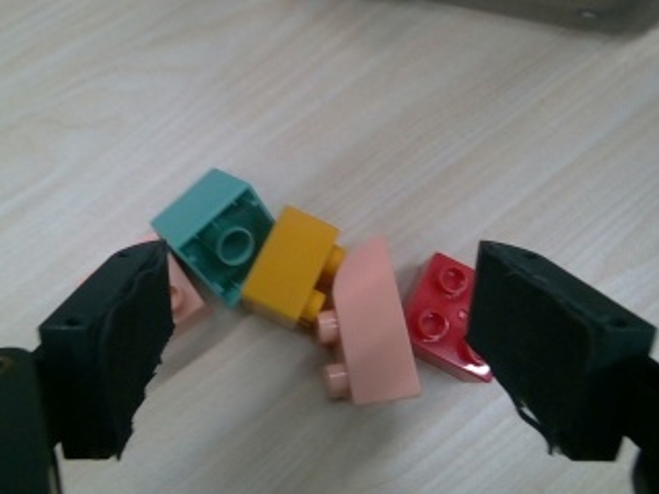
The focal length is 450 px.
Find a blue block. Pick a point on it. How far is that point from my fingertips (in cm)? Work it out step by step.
Where the fingertips would meet: pixel (322, 276), depth ≈ 11.4 cm
Blue block: pixel (213, 225), depth ≈ 14.6 cm
Forward = object depth − fingertip depth = 14.6 − 11.4 = 3.2 cm
Right of the fingertips ≈ -3.3 cm
Down from the fingertips ≈ -1.5 cm
Distance = √(forward² + right² + down²) = √(3.2² + (-3.3)² + (-1.5)²) = 4.8 cm
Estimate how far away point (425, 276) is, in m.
0.145
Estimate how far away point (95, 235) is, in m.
0.173
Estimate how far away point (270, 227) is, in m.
0.154
